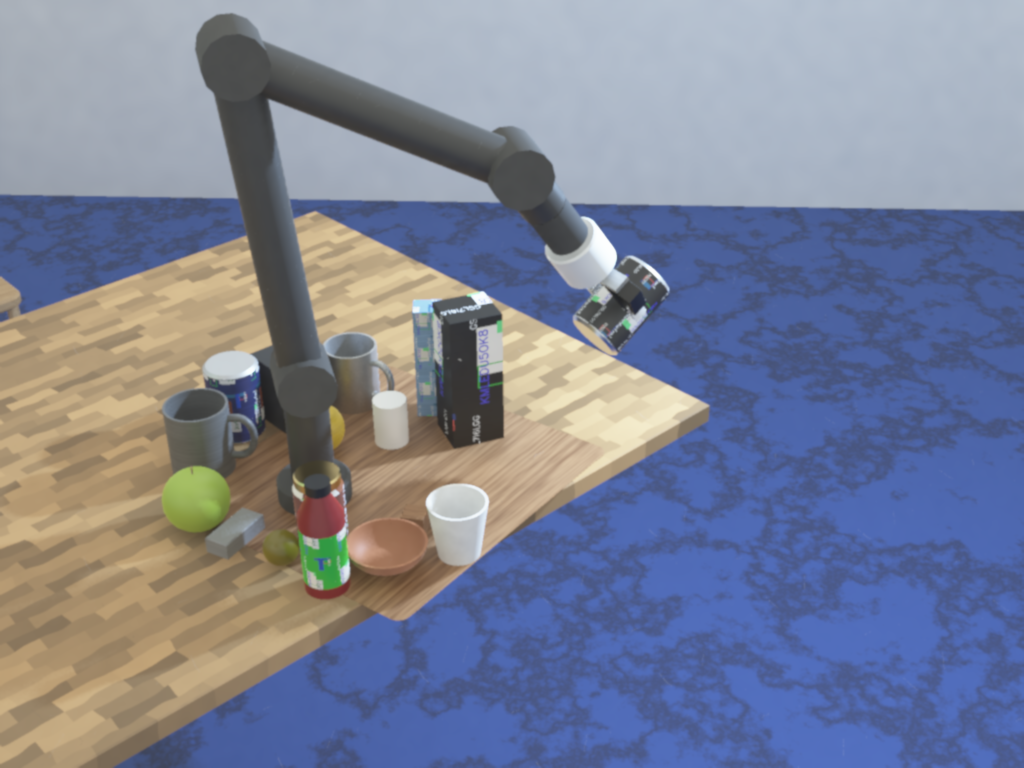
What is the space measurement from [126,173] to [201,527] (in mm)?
3476

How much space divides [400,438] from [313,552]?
0.328 metres

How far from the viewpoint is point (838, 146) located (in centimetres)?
466.8

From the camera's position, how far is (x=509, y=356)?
207.8 centimetres

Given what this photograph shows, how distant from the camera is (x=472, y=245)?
14.933ft

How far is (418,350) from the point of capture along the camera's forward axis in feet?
6.166

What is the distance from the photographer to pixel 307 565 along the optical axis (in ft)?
5.180

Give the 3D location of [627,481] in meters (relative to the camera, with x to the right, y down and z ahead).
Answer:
(0.285, 0.241, 3.385)

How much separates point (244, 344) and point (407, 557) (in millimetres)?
607

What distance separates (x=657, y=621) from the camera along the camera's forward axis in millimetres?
2941

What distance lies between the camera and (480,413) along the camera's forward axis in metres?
1.850

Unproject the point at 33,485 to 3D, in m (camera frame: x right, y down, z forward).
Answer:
(-0.628, 0.133, 1.801)

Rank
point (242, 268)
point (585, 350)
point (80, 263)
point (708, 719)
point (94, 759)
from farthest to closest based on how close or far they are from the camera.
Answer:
point (80, 263) → point (708, 719) → point (242, 268) → point (585, 350) → point (94, 759)

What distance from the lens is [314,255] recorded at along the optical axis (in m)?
2.385

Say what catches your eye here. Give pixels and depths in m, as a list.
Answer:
- cylinder (390, 420): 1.839 m
- bowl (386, 546): 1.675 m

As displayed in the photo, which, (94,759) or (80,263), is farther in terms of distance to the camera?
(80,263)

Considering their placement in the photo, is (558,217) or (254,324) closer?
(558,217)

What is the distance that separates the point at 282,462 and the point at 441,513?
0.288 metres
